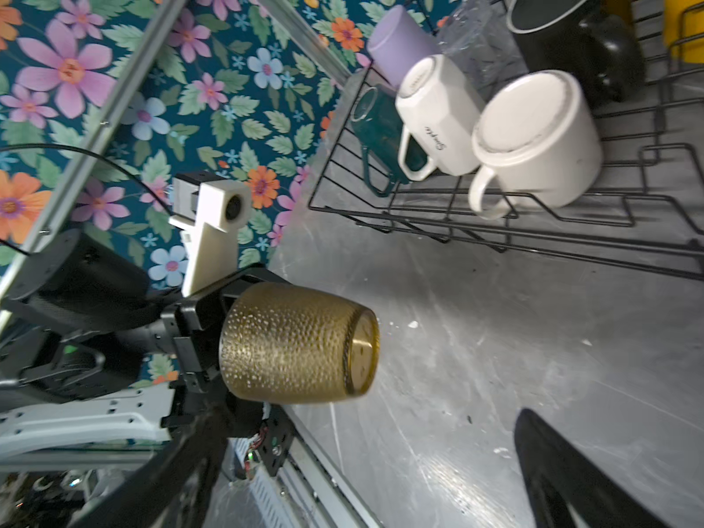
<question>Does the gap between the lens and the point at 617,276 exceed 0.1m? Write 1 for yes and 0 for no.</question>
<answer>1</answer>
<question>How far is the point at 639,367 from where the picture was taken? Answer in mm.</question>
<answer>The point at 639,367 sits about 208mm away.</answer>
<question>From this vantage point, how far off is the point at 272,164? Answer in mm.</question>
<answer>About 801mm from the camera.</answer>
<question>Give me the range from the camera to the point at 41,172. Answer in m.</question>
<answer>0.564m or so.</answer>
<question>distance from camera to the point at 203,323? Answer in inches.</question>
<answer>Somewhere near 8.6in.</answer>
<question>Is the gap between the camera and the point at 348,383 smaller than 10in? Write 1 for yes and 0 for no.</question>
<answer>1</answer>
